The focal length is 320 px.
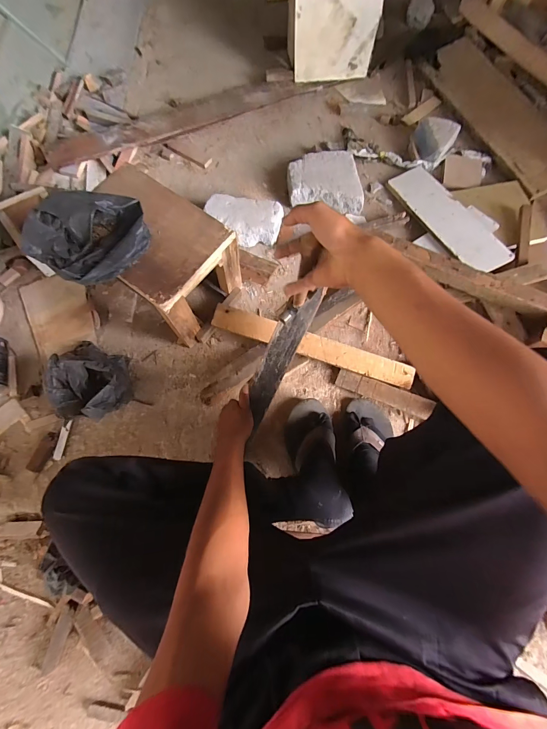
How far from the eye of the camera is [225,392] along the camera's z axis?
0.754 m

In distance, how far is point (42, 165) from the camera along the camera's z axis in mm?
973

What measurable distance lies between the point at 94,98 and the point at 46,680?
157.7 cm

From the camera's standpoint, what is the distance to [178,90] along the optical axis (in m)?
1.140

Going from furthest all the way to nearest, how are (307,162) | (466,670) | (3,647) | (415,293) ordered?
(307,162) → (3,647) → (466,670) → (415,293)

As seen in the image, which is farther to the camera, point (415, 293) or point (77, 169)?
point (77, 169)

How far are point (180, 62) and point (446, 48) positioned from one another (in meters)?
0.951

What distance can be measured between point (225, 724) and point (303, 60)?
1525mm

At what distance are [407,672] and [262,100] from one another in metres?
1.412

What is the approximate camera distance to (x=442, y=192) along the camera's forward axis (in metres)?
0.921

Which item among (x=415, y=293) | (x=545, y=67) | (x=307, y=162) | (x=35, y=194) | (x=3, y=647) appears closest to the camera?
(x=415, y=293)

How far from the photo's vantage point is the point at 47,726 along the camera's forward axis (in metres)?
0.611

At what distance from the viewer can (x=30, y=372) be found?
77.6 cm

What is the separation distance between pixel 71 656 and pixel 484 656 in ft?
2.433

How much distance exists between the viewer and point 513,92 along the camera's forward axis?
3.306 ft

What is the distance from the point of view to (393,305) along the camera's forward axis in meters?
0.313

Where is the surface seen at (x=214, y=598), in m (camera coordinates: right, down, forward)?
(-0.058, 0.231, 0.312)

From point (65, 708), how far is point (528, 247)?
148.2 centimetres

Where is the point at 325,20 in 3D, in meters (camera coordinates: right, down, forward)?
(0.154, -1.028, 0.944)

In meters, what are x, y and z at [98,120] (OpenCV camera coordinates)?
(-0.570, -0.794, 1.027)

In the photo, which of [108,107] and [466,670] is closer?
[466,670]

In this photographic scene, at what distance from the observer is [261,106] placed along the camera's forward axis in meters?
1.050

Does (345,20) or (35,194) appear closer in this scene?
(35,194)
